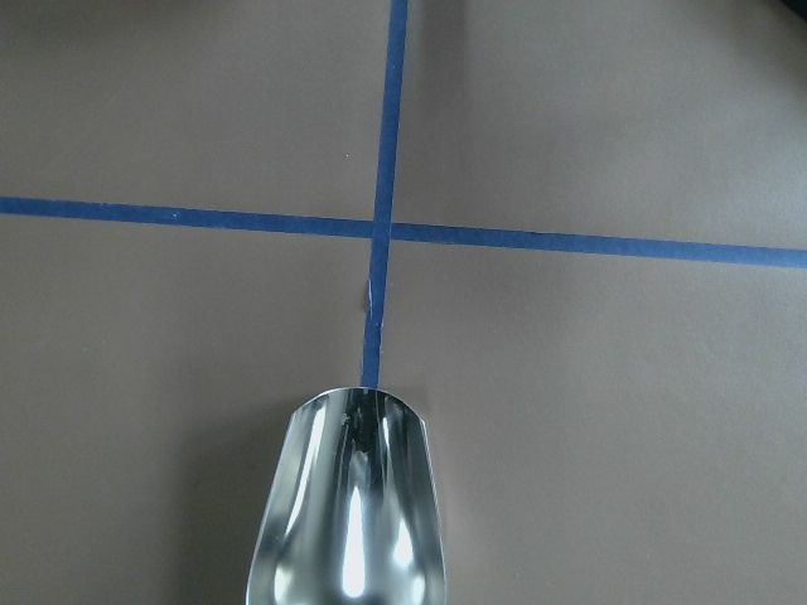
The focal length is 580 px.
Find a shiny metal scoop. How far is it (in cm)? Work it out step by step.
Location: (352, 504)
Edges: (269, 495), (435, 495)
Span in pixels = 435 − 269 = 166 px
Actual span ≈ 8.7 cm
Depth = focal length × actual span ÷ span in pixels = 580 × 8.7 ÷ 166 = 30.4 cm
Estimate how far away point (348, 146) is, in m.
0.335
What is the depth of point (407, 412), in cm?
32.1
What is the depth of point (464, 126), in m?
0.335
